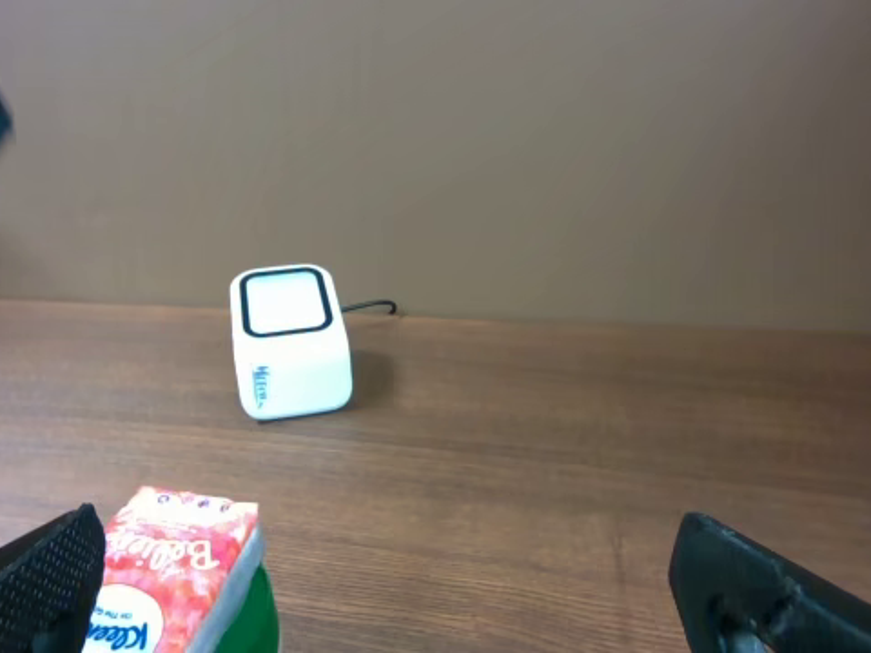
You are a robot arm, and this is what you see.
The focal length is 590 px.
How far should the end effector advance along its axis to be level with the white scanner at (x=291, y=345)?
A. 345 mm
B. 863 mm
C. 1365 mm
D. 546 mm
A.
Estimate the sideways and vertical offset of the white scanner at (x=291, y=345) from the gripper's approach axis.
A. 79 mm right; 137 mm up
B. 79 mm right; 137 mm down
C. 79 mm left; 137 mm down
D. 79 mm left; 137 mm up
C.
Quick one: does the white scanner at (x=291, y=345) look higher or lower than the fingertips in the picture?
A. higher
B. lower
A.
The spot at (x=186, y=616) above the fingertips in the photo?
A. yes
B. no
B.
